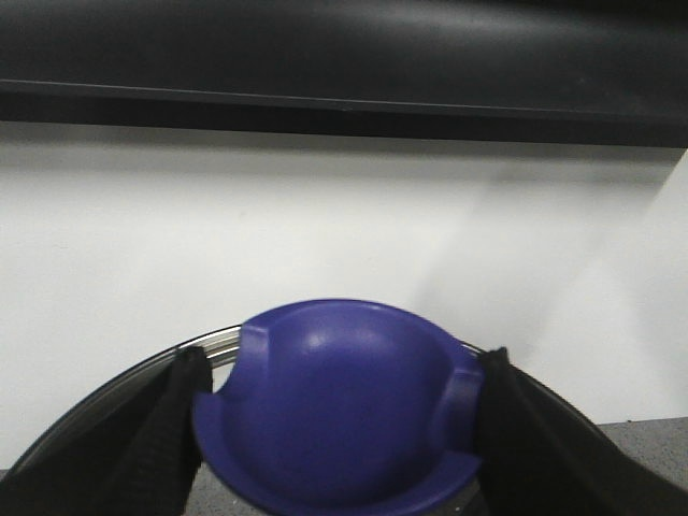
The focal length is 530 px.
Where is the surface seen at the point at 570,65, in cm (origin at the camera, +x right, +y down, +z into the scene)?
(15.0, -11.4, 35.5)

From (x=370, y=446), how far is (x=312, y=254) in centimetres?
30.9

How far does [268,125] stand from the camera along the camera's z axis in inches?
12.46

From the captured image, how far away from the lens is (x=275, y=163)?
38.7 cm

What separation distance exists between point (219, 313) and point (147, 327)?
0.182 ft

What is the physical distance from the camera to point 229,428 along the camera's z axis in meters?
0.103

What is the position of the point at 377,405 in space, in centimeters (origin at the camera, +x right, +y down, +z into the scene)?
(0.7, 3.8, 12.0)

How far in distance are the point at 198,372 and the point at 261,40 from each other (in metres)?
0.256

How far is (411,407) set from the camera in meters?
0.118

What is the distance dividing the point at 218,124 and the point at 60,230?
0.503ft

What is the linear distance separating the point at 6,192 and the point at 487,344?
39.9cm

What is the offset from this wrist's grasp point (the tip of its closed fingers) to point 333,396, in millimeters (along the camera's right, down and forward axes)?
(-2, 4, 6)

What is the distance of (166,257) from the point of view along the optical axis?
0.396m

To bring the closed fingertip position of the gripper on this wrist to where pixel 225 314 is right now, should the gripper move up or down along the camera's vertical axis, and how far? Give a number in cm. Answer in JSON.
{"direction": "down", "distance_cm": 2.9}

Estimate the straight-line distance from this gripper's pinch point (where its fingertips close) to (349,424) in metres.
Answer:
0.008

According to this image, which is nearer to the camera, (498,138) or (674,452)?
(498,138)

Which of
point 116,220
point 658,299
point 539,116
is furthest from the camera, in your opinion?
point 658,299

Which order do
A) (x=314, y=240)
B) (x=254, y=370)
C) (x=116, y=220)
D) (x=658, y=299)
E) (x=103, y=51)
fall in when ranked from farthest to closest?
(x=658, y=299) > (x=314, y=240) > (x=116, y=220) > (x=103, y=51) > (x=254, y=370)

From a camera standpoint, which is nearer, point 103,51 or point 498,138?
point 103,51

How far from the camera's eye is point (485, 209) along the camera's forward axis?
43.5 centimetres

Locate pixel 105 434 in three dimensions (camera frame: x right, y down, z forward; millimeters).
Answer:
(-34, 28, 75)

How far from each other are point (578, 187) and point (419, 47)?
0.200 metres

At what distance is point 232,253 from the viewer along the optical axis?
0.405m

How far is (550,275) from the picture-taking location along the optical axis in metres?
0.468

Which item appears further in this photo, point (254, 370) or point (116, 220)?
point (116, 220)

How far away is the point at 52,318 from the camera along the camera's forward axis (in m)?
0.398

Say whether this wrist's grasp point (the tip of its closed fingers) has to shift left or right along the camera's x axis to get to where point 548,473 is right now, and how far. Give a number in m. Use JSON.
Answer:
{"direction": "right", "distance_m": 0.030}
